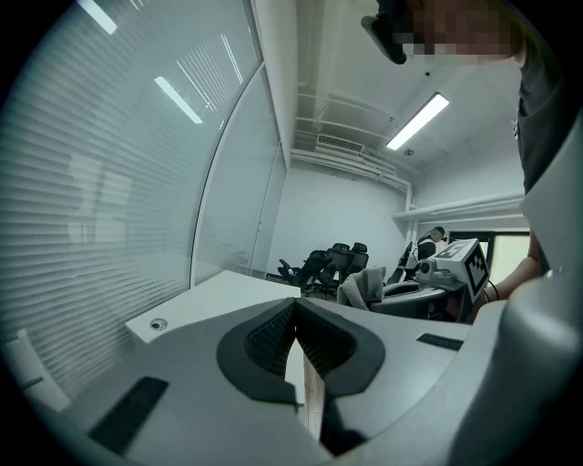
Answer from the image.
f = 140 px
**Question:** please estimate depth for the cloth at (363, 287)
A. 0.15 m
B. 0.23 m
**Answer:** A

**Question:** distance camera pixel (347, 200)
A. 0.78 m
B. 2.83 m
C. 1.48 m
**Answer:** B

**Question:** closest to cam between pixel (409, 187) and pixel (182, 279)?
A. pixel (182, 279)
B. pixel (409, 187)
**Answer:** A

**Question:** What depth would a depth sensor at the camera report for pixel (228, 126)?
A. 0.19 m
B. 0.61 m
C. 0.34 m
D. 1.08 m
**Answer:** B

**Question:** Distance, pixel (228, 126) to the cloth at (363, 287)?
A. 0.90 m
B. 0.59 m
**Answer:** A

